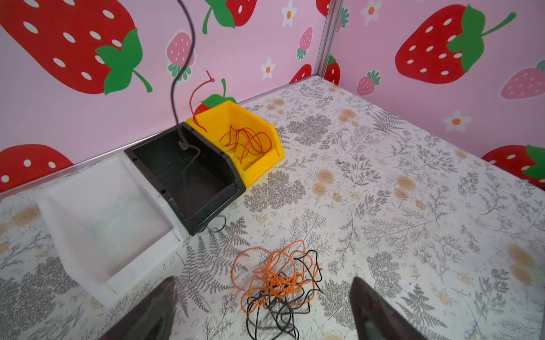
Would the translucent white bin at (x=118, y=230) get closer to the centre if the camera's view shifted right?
No.

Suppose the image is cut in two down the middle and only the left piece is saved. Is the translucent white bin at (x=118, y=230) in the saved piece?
Yes.

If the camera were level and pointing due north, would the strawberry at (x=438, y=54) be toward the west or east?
East.

